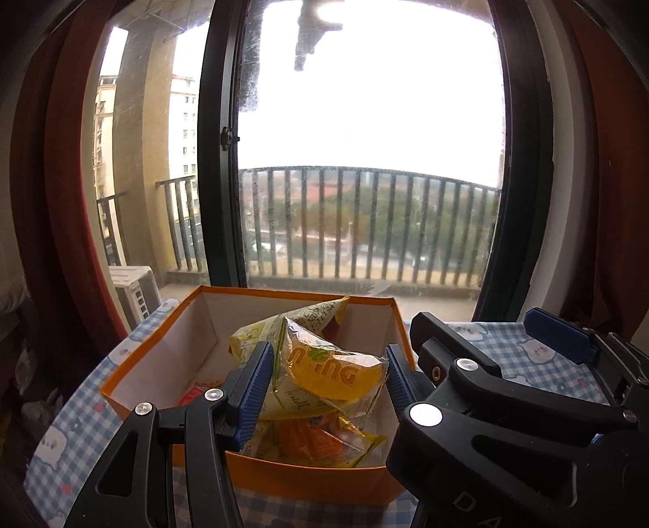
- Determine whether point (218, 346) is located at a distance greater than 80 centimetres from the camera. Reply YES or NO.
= NO.
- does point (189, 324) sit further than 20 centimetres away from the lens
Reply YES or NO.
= YES.
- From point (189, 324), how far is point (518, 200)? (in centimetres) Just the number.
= 77.1
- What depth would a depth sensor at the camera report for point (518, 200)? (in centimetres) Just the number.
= 48.8
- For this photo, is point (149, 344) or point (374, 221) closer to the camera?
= point (149, 344)
